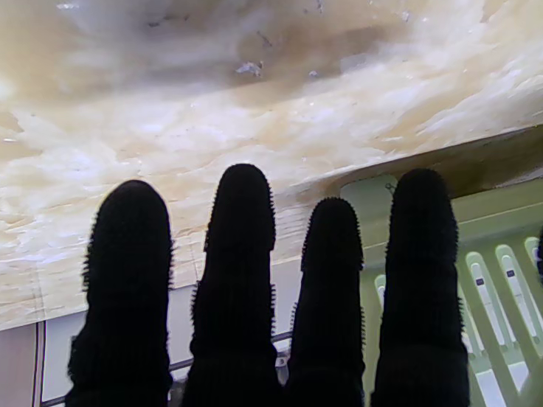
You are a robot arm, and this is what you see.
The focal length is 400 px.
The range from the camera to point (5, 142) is 0.164 metres.
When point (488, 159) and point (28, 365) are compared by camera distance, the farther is point (28, 365).
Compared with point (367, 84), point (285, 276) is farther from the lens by 0.452 metres.
